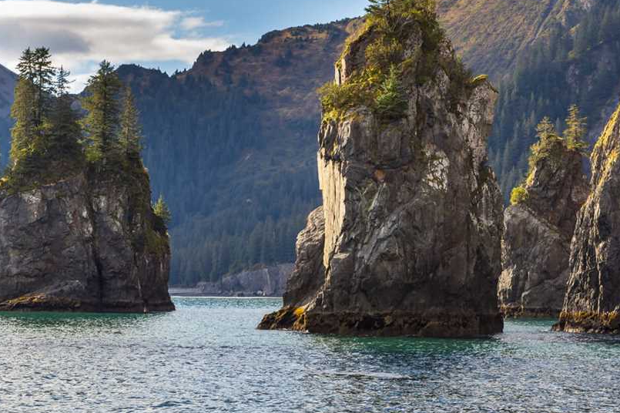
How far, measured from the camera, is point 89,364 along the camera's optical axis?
2267 inches

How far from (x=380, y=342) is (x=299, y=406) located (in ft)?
115

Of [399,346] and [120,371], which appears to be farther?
[399,346]

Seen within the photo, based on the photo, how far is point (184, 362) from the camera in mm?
60416

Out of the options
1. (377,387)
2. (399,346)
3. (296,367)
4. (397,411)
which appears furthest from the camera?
(399,346)

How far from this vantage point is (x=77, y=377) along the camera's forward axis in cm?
5067

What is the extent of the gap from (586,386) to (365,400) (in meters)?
13.2

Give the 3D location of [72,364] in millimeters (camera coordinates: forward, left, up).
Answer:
(57797, 15148, -10036)

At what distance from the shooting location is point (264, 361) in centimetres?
6049

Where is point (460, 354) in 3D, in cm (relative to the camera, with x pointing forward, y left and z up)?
(6571, -1048, -1038)

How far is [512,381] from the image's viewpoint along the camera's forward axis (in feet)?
166

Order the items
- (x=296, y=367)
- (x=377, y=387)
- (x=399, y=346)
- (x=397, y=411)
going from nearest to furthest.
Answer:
(x=397, y=411)
(x=377, y=387)
(x=296, y=367)
(x=399, y=346)

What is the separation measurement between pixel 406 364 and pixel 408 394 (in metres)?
13.9

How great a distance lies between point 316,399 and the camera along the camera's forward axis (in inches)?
1685

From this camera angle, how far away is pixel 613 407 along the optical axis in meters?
41.4

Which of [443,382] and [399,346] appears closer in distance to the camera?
[443,382]

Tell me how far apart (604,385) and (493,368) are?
28.3 ft

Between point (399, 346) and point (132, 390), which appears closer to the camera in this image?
point (132, 390)

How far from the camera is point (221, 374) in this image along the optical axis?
175 feet

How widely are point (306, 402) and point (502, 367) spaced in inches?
787

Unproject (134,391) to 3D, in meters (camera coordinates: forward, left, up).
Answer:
(45.37, 8.73, -9.17)

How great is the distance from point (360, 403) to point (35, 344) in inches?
1516

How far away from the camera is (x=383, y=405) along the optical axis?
41236 millimetres
